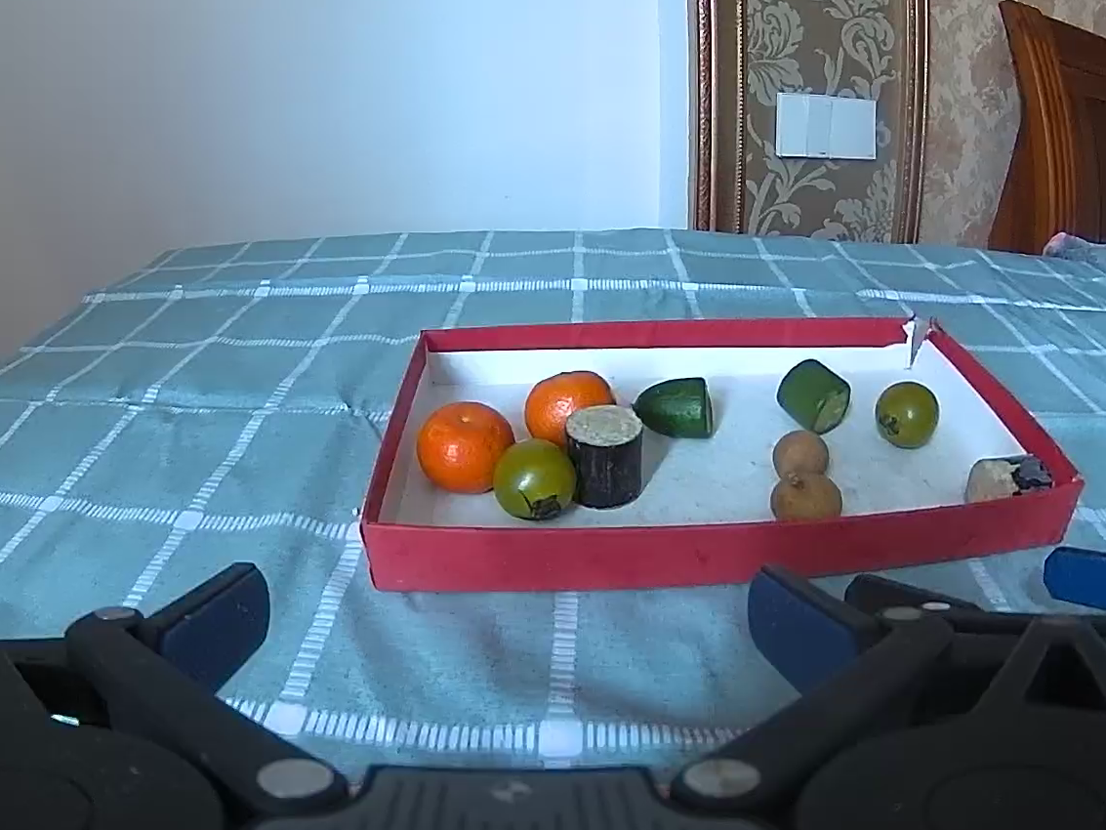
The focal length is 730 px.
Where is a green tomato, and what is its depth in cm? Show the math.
Pixel: (537, 477)
Opposite edges: (494, 479), (575, 479)
Size in pixels = 575 − 494 = 81 px
Physical size ≈ 3.4 cm
Depth = focal length × physical size / size in pixels = 730 × 3.4 / 81 = 30.6 cm
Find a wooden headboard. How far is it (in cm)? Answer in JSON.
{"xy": [1095, 106], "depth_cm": 92.3}
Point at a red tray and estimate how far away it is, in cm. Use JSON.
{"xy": [429, 539], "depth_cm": 26.0}
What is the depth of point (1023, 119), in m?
0.947
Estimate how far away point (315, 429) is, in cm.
39.0
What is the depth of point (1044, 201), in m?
0.930
